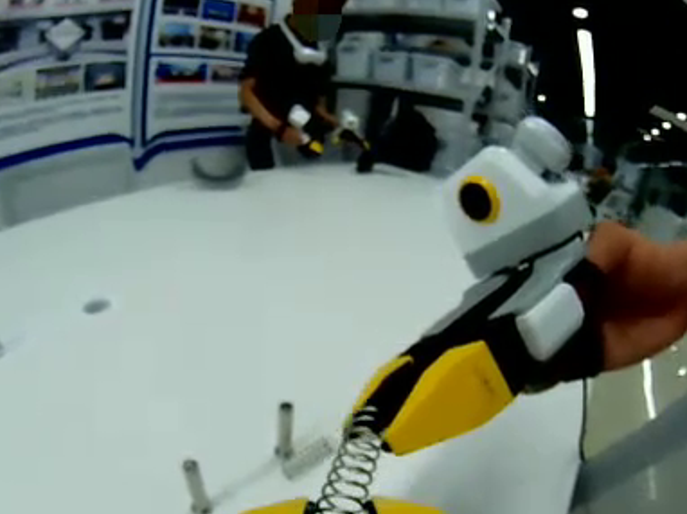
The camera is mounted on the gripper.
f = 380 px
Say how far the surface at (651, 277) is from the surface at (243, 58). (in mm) 2737 millimeters.
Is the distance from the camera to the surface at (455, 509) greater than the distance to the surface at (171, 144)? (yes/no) No.
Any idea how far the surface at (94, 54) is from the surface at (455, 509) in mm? 2322 millimeters.
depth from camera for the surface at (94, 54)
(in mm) 1524 millimeters.
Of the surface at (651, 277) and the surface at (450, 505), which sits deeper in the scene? The surface at (450, 505).
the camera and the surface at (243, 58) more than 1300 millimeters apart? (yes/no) Yes.
